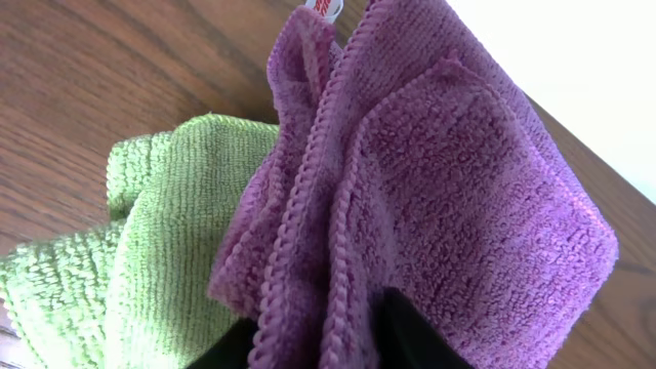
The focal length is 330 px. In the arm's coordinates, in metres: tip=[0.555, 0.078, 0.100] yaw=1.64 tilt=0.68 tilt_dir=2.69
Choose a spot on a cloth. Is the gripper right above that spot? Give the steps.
Cloth: pixel (415, 195)
Spot straight below the gripper: (327, 302)
Error right in the image ≈ 0.028 m
Error up in the image ≈ 0.031 m
Image right, in the arm's axes = (cos(yaw), sin(yaw)) = (cos(1.64), sin(1.64)) = (-0.069, 0.998)
Image up, in the arm's axes = (-sin(yaw), cos(yaw)) = (-0.998, -0.069)
Move = error right * image right + error up * image up = 0.028 * (-0.069, 0.998) + 0.031 * (-0.998, -0.069) = (-0.033, 0.026) m
Target = tip + move = (0.555, 0.078) + (-0.033, 0.026) = (0.522, 0.104) m
Distance to move = sqrt((-0.033)^2 + 0.026^2) = 0.042 m
Lined up (within 0.02 m)? 0.042 >= 0.02, so no
